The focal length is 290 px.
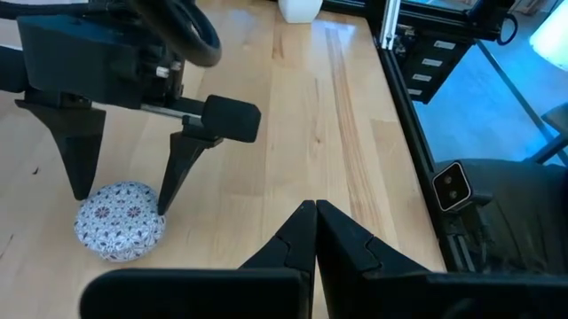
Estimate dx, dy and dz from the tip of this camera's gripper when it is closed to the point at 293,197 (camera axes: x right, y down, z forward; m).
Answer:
(-0.003, 0.019, 0.205)

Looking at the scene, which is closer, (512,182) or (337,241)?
(337,241)

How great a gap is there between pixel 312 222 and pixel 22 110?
393 mm

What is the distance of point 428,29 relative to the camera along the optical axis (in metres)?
0.611

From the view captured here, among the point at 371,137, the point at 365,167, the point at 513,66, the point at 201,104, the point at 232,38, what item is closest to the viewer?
the point at 201,104

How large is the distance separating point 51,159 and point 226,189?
18.1cm

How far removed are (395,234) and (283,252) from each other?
278 mm

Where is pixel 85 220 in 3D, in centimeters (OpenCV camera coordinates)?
(-15.5, 4.5, 21.9)

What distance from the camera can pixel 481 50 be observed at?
2.580 meters

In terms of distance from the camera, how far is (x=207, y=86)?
15.49 inches

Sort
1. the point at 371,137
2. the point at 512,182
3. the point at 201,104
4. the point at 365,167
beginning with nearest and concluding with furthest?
the point at 201,104, the point at 365,167, the point at 371,137, the point at 512,182

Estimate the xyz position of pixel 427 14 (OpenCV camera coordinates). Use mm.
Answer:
(301, -317, 608)

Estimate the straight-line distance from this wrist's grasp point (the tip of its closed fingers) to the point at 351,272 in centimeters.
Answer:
4.7

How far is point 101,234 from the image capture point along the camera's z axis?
217mm

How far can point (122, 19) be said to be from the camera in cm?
17.1

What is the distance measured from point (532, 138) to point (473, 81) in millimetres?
592

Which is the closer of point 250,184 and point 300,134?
point 250,184

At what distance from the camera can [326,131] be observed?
0.381 meters

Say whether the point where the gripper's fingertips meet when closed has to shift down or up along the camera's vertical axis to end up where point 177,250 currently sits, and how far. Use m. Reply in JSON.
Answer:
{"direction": "down", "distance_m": 0.061}

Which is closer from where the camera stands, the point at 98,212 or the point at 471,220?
the point at 98,212

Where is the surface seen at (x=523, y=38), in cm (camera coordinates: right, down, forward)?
(239.4, -125.7, 287.9)

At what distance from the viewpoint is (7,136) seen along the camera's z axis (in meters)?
0.298

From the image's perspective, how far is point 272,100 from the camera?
15.72 inches

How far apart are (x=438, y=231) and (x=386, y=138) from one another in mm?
137

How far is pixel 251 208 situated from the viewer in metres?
0.298

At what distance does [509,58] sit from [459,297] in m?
3.378

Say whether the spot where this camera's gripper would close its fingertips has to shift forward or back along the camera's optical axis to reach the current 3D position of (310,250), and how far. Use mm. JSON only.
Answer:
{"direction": "back", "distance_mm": 43}
